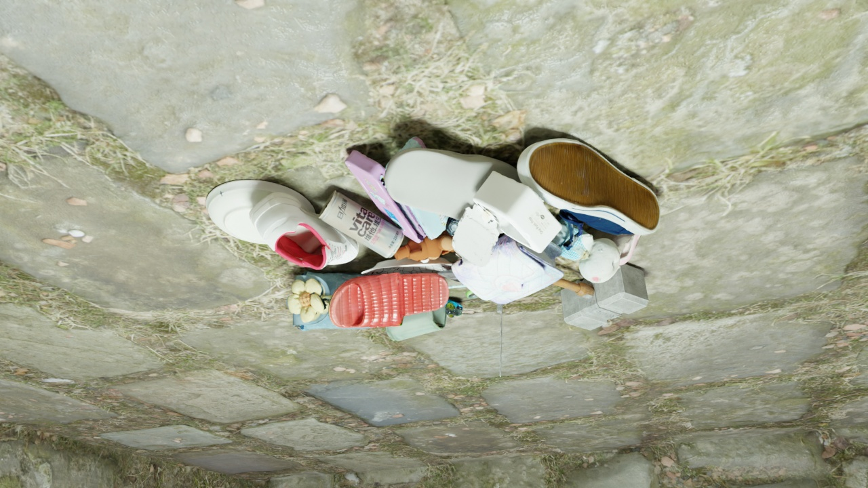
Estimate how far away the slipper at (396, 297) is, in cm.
118.5
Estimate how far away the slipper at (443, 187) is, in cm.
93.7
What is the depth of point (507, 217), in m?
0.84
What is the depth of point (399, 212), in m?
0.94
